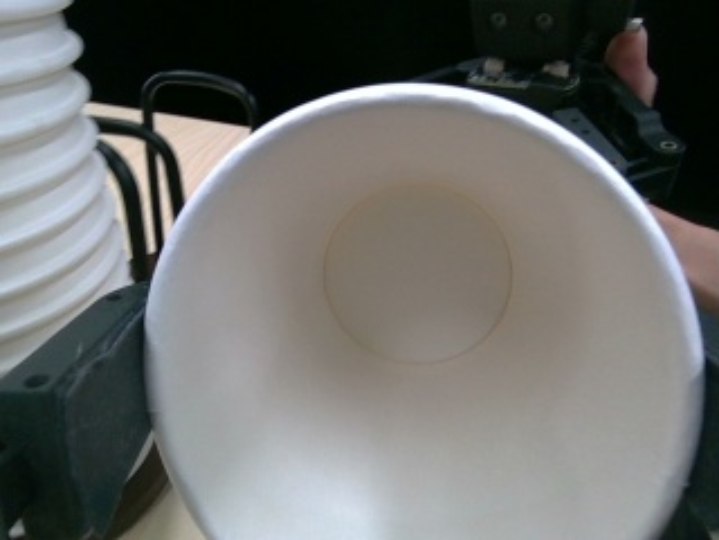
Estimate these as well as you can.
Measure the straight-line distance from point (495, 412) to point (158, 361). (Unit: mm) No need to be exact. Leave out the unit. 57
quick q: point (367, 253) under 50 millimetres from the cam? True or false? false
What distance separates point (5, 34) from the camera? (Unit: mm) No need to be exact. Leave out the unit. 101
